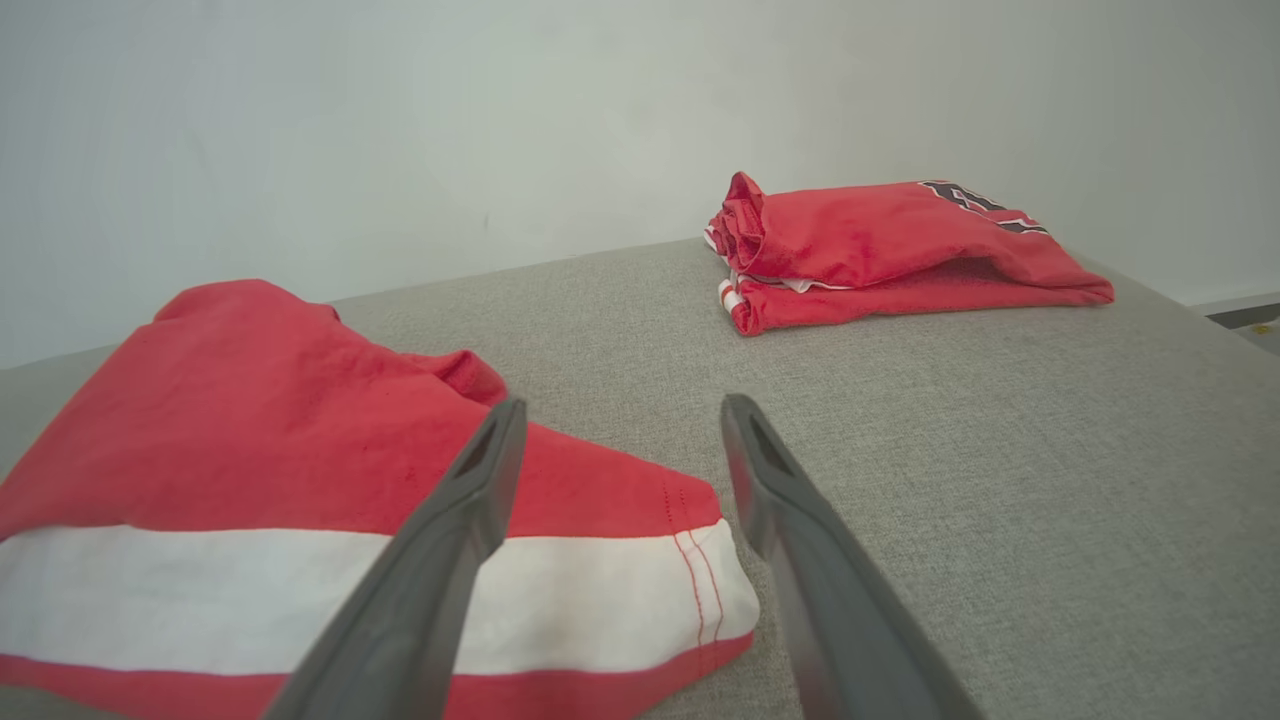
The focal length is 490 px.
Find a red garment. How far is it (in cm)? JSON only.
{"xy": [842, 253], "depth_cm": 28.1}
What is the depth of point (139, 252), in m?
0.537
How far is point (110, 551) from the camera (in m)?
0.144
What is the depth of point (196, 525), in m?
0.148
